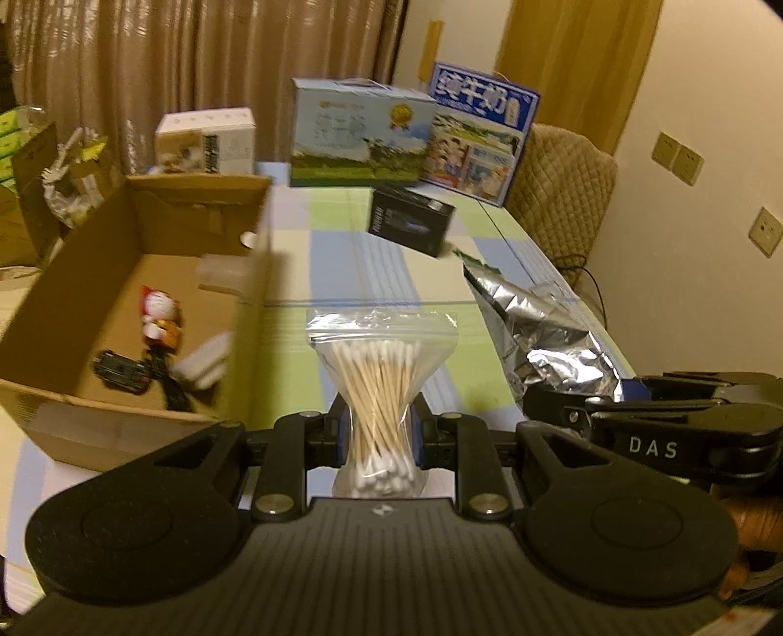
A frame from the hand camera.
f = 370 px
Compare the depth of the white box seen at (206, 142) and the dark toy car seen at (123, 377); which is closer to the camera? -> The closer one is the dark toy car.
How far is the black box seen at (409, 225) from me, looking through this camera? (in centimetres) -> Roughly 55.4 cm.
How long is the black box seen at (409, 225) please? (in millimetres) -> Roughly 125 mm.
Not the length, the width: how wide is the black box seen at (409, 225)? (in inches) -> My estimate is 3.4 in.
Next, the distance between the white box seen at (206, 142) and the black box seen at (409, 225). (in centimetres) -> approx 38.0 cm
